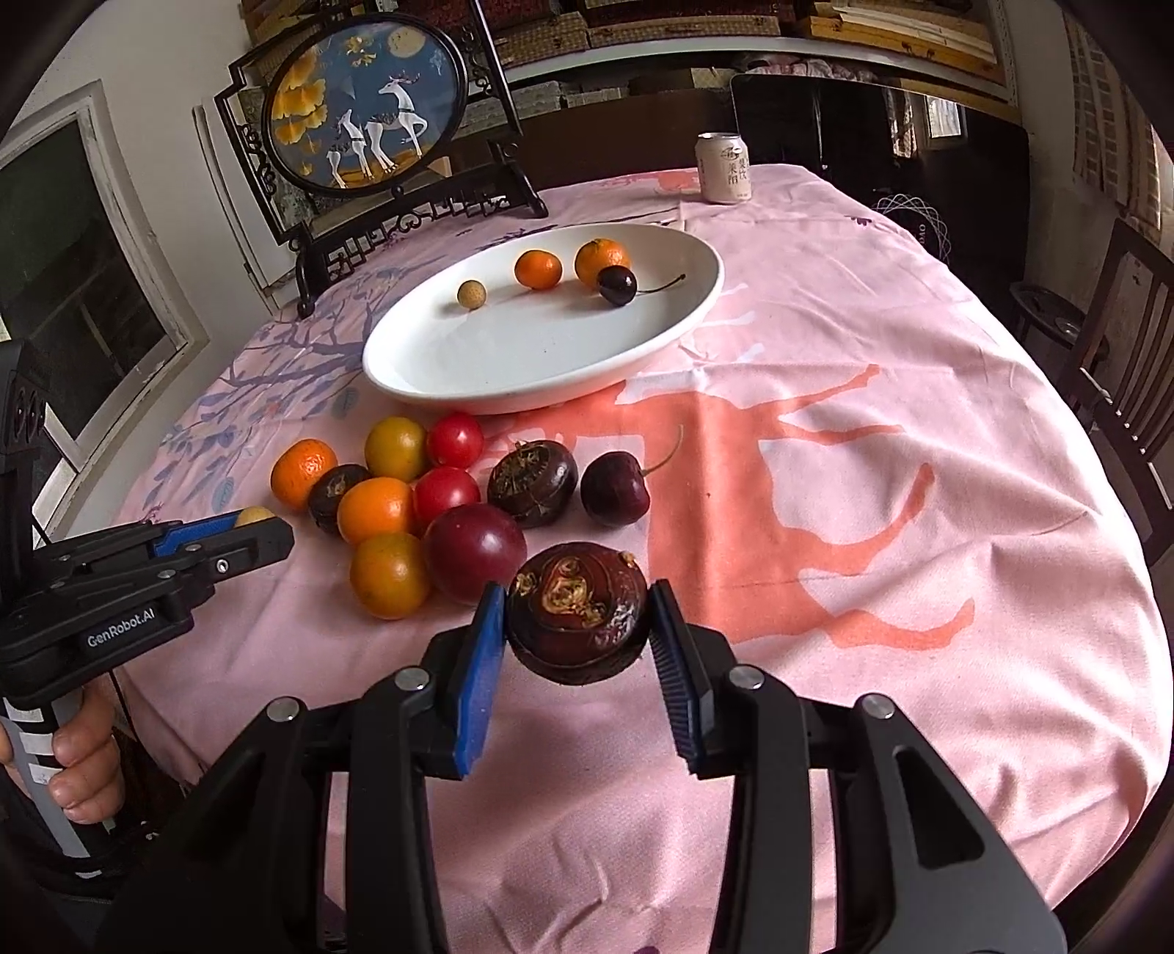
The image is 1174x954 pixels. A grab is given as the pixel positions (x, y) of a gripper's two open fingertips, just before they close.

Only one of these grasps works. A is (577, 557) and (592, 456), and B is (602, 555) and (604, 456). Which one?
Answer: B

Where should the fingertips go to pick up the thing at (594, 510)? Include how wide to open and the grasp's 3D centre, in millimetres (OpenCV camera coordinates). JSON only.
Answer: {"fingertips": [[607, 553], [642, 452]], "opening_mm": 53, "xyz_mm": [18, 8, 182]}

